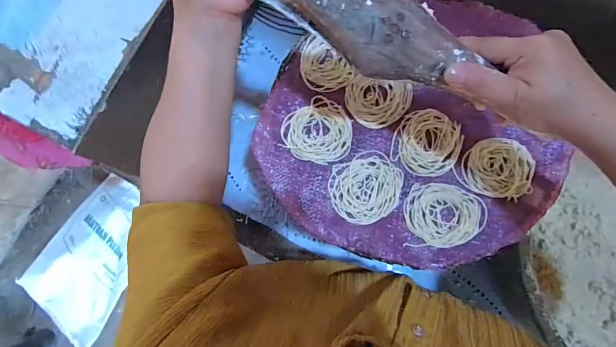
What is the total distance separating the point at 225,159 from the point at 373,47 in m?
0.182

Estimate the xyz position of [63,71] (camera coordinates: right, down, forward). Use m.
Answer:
(-0.287, -0.120, 0.415)

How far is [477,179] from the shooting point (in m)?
0.423

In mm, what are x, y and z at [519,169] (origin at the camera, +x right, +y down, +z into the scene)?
(237, -5, 420)

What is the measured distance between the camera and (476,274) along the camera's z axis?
0.610 metres

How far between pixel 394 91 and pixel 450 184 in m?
0.127

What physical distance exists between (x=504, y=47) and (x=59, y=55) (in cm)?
46.5

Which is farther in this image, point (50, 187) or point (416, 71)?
point (50, 187)

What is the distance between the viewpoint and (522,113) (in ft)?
0.909

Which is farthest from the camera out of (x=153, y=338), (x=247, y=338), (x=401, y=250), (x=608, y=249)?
(x=608, y=249)

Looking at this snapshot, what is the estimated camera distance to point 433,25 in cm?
27.6

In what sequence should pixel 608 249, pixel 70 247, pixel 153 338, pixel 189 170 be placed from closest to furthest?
1. pixel 153 338
2. pixel 189 170
3. pixel 608 249
4. pixel 70 247

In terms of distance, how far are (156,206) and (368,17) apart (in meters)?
0.241

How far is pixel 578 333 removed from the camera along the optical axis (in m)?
0.522

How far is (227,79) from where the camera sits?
1.082ft

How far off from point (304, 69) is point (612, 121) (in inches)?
11.61

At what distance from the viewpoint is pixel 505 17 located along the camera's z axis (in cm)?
45.0

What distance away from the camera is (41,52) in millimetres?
417

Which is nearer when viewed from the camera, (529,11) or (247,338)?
(247,338)

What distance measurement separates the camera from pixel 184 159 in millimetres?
330

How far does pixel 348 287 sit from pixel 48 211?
145.7 centimetres

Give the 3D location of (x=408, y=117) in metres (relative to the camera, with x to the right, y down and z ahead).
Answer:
(0.119, -0.066, 0.436)

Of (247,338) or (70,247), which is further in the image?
(70,247)
